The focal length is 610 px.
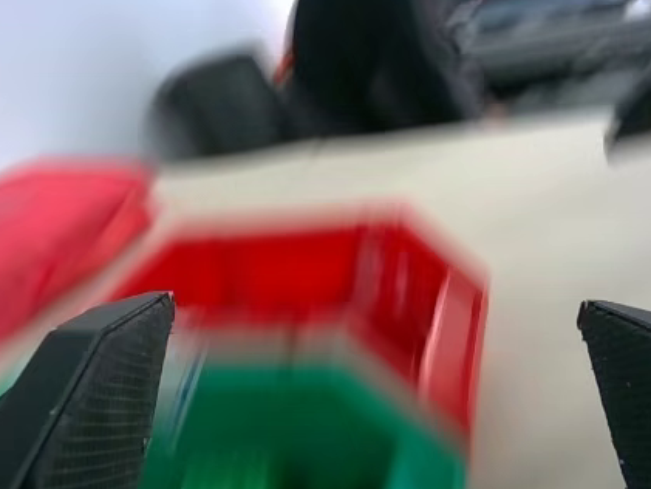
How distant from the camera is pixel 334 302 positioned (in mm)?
354

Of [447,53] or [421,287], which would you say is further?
[447,53]

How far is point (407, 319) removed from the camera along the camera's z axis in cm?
32.9

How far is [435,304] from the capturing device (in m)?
0.32

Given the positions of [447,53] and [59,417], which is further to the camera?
[447,53]

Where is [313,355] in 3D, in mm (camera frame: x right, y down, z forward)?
(-5, 41, 225)

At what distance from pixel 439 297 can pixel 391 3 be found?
774mm

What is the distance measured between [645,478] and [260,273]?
0.30 meters

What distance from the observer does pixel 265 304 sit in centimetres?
36.8

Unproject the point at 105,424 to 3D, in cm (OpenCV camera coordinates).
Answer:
(-2.6, 2.2, 7.2)

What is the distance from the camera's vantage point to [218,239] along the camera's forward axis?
36.6cm

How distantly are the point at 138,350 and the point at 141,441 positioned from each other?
0.01 metres

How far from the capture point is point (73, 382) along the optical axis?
0.217 ft

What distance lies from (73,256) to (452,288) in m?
0.33

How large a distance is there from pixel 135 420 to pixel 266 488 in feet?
0.50

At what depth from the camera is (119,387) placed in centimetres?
7.7

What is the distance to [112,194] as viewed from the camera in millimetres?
579

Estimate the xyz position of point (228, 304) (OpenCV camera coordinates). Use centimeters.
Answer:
(-5.9, 3.7, 37.3)

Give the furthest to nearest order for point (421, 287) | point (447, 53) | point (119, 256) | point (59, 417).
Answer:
point (447, 53)
point (119, 256)
point (421, 287)
point (59, 417)

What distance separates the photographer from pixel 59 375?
0.221 ft

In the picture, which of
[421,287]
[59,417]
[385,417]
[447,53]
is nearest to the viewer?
[59,417]
